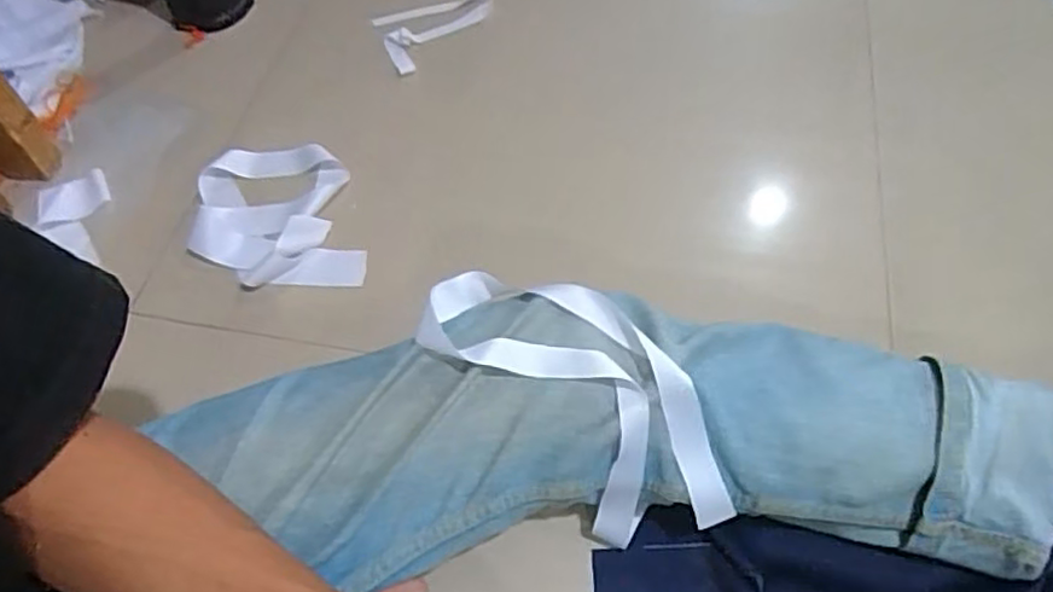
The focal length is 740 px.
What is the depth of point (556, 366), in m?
0.413
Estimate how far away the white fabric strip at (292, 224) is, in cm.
63.9
